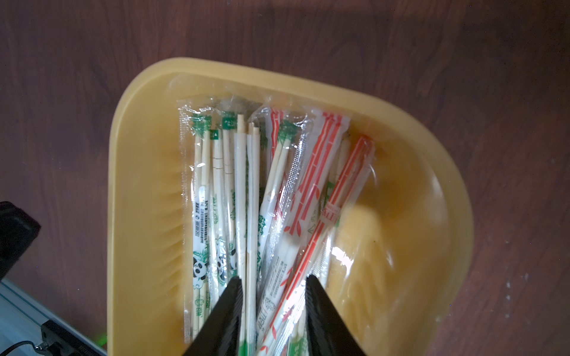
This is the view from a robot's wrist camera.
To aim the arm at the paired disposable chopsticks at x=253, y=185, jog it 17 mm to the left and 27 mm up.
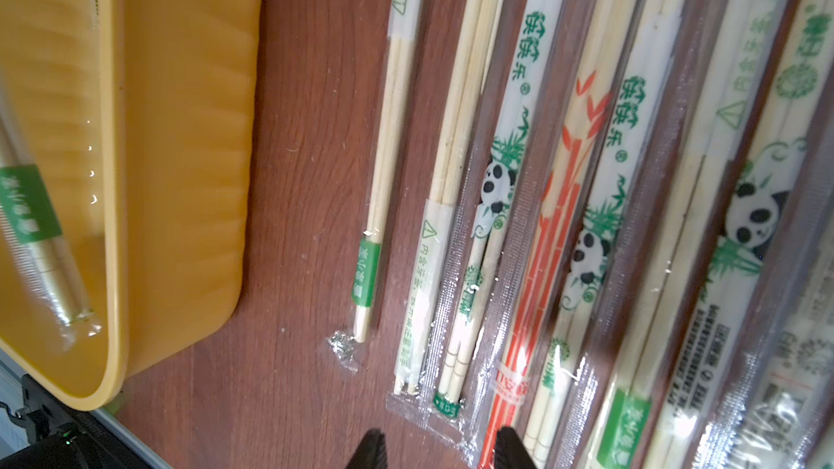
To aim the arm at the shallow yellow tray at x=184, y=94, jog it 99 mm to the left and 75 mm up.
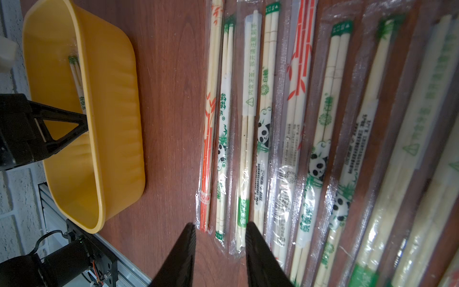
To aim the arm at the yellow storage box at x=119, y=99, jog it 116 mm to the left and 48 mm up.
